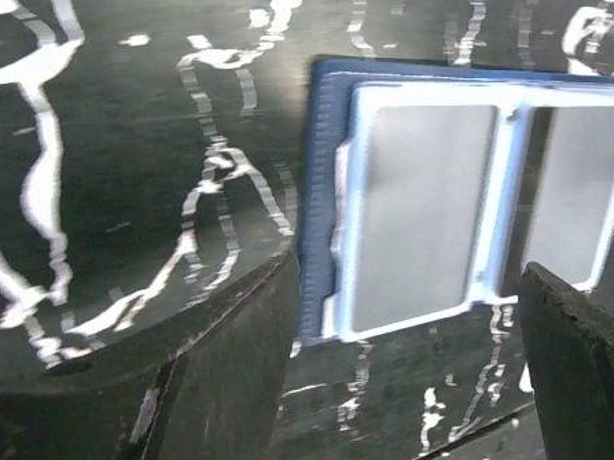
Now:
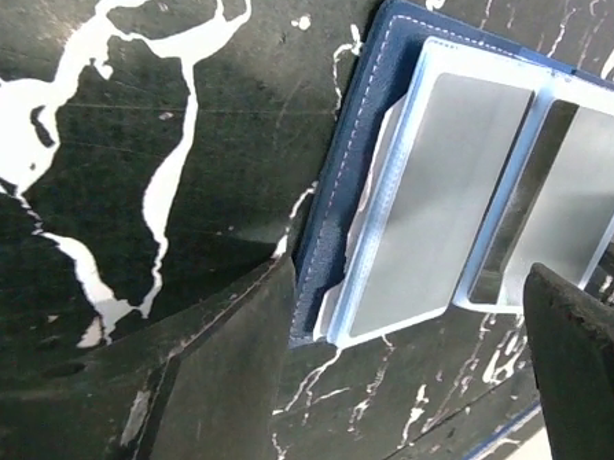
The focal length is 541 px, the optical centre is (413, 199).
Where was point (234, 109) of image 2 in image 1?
[91, 120]
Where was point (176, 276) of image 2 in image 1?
[83, 267]
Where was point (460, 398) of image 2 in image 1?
[494, 407]
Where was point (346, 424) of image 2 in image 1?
[335, 423]
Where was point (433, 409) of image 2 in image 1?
[456, 417]
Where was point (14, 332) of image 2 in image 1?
out of view
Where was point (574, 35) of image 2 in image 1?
[501, 10]
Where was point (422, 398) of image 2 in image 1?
[434, 403]
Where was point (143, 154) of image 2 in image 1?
[12, 164]
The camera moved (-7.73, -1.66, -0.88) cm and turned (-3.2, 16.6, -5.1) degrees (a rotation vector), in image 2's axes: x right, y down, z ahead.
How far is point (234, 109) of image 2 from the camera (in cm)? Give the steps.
In image 1: (91, 120)
Lens distortion: small
Without the rotation = (91, 120) rotated by (3.2, -16.6, 5.1) degrees = (-168, 18)
Parallax in x = -168 − 234 = -402 px
Pixels from centre = -168 − 413 = -581 px
Depth = (focal length × move right − pixels from centre × move ahead) / parallax = (541 × (-7.73) − (-581) × (-0.88)) / (-402) = (-4181.93 − 511.28) / (-402) = -4693.21 / (-402) = 11.7 cm
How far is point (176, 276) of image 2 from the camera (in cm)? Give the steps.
In image 1: (83, 267)
Lens distortion: small
Without the rotation = (83, 267) rotated by (3.2, -16.6, 5.1) degrees = (-190, 205)
Parallax in x = -190 − 176 = -366 px
Pixels from centre = -190 − 413 = -603 px
Depth = (focal length × move right − pixels from centre × move ahead) / parallax = (541 × (-7.73) − (-603) × (-0.88)) / (-366) = (-4181.93 − 530.64) / (-366) = -4712.57 / (-366) = 12.9 cm
